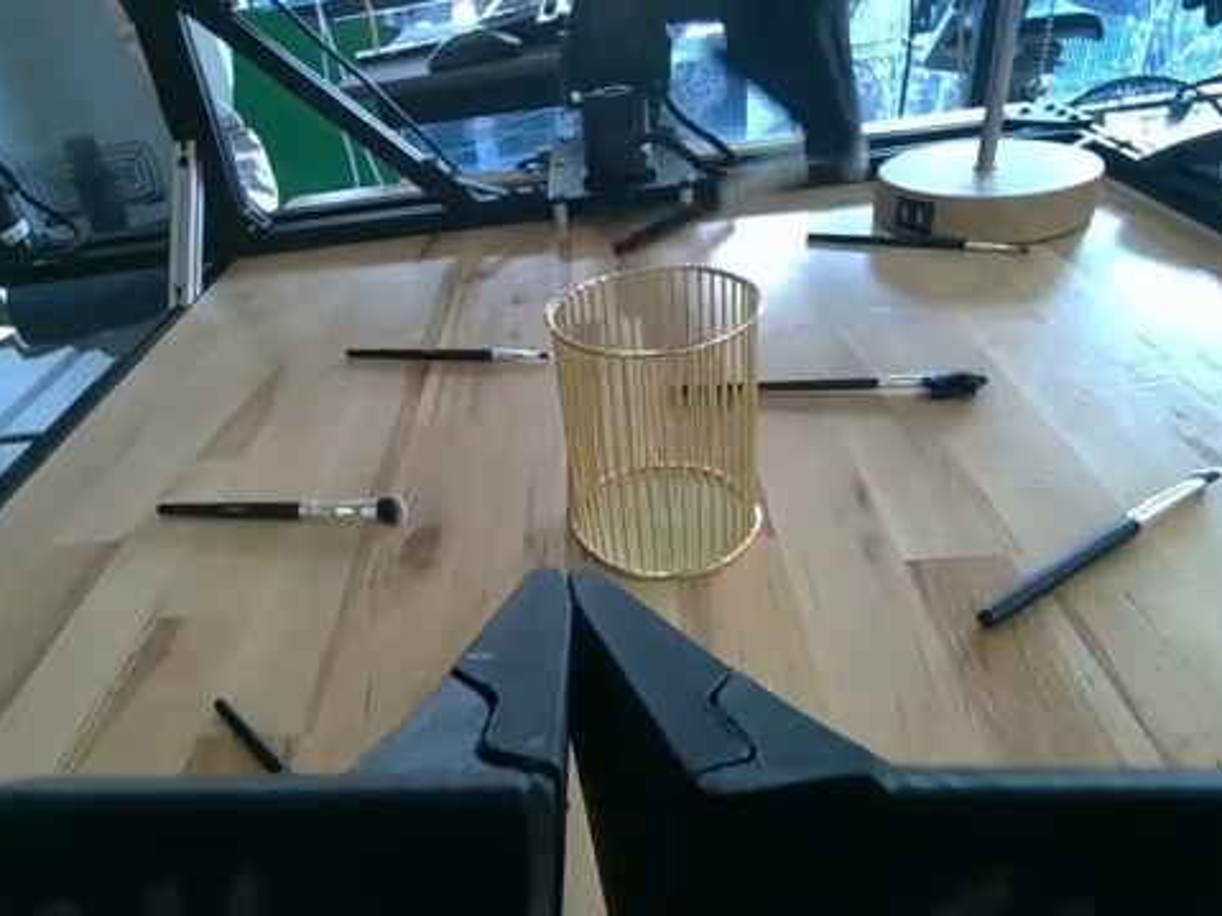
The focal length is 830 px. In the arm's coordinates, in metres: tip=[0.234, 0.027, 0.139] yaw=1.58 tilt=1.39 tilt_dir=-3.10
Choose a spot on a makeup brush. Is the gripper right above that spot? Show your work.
Makeup brush: at (383, 509)
Spot straight below the gripper: below the picture
Error right in the picture ≈ -0.090 m
Error up in the picture ≈ 0.241 m
Picture right, in the arm's axes = (cos(yaw), sin(yaw)) = (cos(1.58), sin(1.58)) = (-0.009, 1.000)
Picture up, in the arm's axes = (-sin(yaw), cos(yaw)) = (-1.000, -0.009)
Move = error right × picture right + error up × picture up = -0.090 × (-0.009, 1.000) + 0.241 × (-1.000, -0.009) = (-0.240, -0.092) m
Goal = tip + move = (0.234, 0.027) + (-0.240, -0.092) = (-0.006, -0.065) m
Length of the move = √((-0.240)² + (-0.092)²) = 0.257 m
Lined up (within 0.02 m)? 0.257 ≥ 0.02, so no
